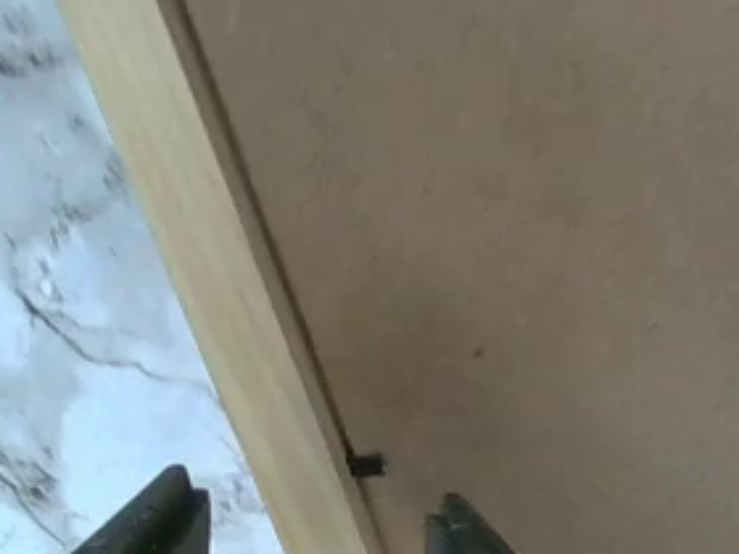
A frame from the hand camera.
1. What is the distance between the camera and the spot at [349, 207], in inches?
6.8in.
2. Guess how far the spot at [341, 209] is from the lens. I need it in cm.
17.3cm.
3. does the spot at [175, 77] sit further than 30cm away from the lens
Nope.
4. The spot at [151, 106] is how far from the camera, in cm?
16.6cm.
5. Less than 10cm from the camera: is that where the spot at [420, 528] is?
Nope.
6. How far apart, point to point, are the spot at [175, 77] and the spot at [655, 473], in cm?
10.5cm.
